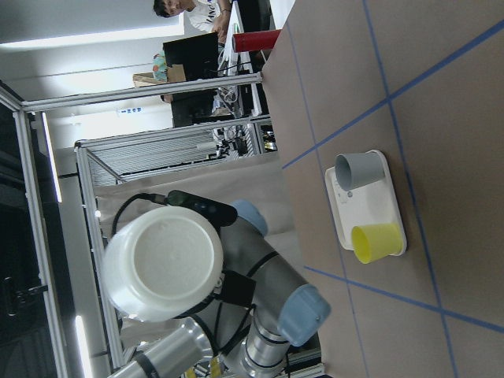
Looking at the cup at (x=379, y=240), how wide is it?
6.4 cm
